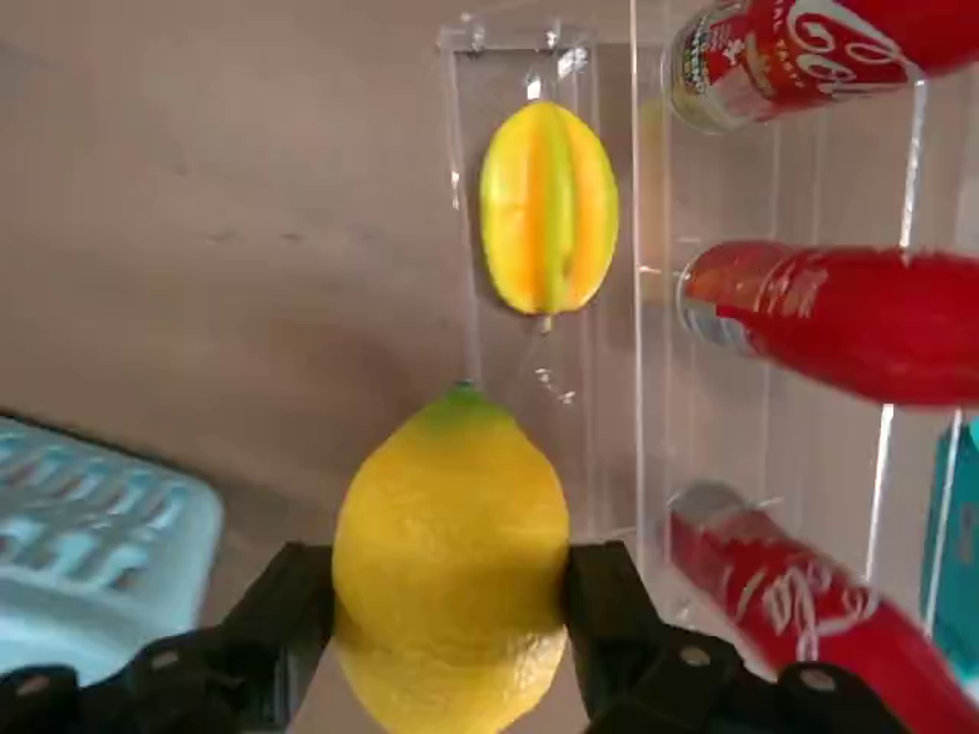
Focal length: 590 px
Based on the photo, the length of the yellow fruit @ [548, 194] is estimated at 10.2cm.
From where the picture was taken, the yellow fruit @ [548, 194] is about 27.7cm away.
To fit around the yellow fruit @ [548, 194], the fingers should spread 6.9cm.
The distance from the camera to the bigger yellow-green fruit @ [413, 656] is 12.1cm.
